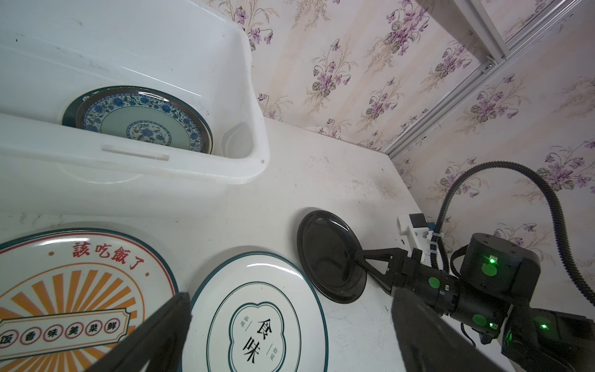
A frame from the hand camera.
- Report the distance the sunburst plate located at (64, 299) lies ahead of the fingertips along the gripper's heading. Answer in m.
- 0.06 m
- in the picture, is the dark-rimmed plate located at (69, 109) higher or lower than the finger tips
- higher
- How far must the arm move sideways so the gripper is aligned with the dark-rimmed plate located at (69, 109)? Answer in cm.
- left 28 cm
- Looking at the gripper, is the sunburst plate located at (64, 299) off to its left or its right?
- left
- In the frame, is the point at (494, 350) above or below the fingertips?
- below
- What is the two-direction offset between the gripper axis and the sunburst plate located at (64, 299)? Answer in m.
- left 0.20 m and down 0.08 m
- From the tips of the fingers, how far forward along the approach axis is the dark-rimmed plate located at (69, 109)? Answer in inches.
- 9 in
